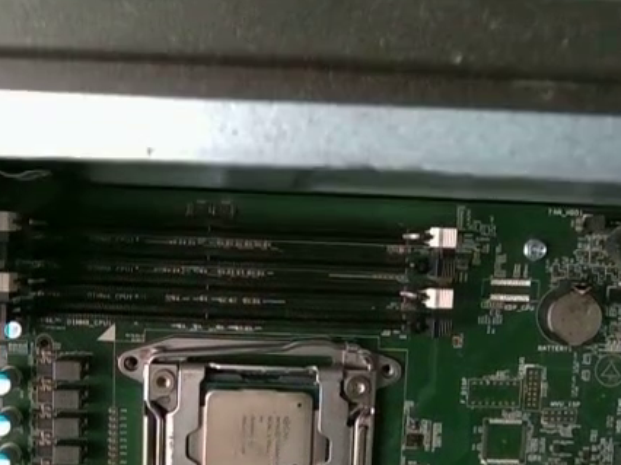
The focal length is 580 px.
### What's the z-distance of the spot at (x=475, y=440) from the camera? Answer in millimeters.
216

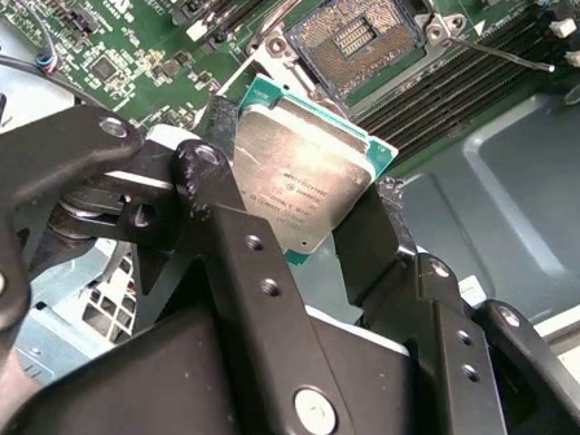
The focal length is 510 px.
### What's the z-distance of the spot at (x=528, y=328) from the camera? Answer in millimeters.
115

